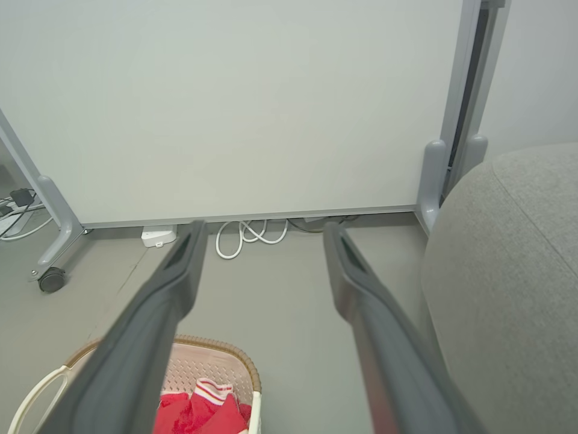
the point at 186,36 depth value - 0.515 metres
the point at 326,114 distance from lens - 0.595 metres
the point at 205,295 distance from the point at 453,21 - 0.702 metres
the point at 17,57 depth estimate - 0.539 metres
depth to the point at 55,229 - 0.951 metres
the point at 205,295 depth (from camera) - 0.660 metres
